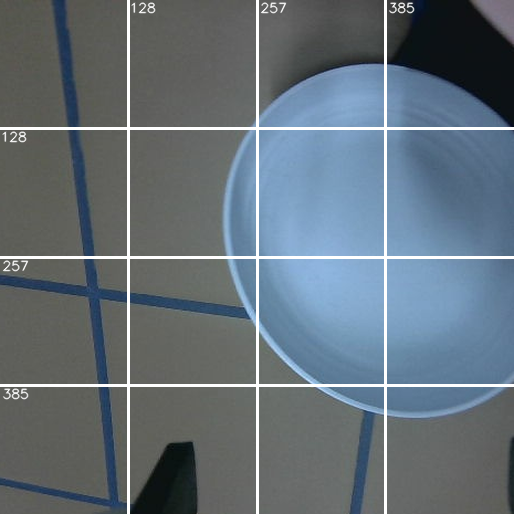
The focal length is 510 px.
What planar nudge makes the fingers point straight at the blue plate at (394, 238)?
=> 44 mm to the right; 55 mm up.
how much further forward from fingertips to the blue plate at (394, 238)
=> 198 mm.
